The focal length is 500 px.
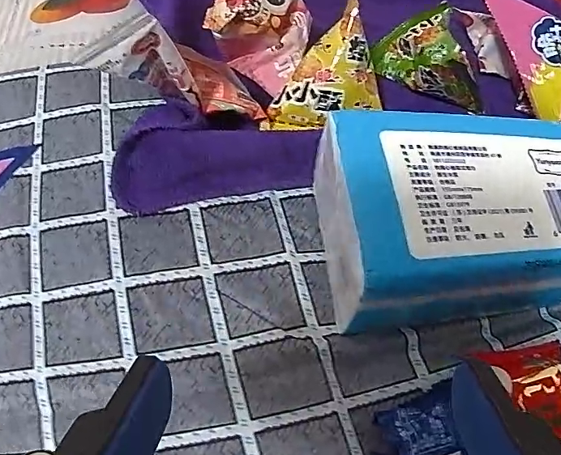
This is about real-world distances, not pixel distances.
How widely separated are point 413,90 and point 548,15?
0.113 m

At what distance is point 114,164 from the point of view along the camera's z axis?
0.231 m

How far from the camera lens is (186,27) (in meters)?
0.297

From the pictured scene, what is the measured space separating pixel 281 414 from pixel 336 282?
6.3cm

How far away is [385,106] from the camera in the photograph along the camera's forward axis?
295mm

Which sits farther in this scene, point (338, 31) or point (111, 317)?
point (338, 31)

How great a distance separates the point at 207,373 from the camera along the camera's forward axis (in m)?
0.205

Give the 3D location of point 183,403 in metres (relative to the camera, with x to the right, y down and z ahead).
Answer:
(-0.041, 0.073, 0.195)

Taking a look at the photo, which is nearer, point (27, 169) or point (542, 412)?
point (542, 412)

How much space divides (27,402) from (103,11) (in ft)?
0.934

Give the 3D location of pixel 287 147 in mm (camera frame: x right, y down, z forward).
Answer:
(3, -38, 239)

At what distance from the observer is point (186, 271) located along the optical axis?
0.757 feet

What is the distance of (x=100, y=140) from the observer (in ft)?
0.871

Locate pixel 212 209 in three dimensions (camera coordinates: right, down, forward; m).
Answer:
(-0.034, -0.009, 0.251)

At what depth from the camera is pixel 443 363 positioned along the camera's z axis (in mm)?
216

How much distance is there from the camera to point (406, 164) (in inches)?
8.03

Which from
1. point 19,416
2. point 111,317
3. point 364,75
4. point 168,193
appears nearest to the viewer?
point 19,416

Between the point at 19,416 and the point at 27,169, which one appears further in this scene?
the point at 27,169

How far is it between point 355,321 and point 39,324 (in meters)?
0.142

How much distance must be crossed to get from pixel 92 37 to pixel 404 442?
317 millimetres

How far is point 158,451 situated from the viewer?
0.182 meters

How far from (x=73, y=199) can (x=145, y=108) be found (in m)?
0.074

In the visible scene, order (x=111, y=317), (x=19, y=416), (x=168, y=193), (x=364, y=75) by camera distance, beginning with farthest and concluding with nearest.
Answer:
(x=364, y=75) > (x=168, y=193) > (x=111, y=317) > (x=19, y=416)
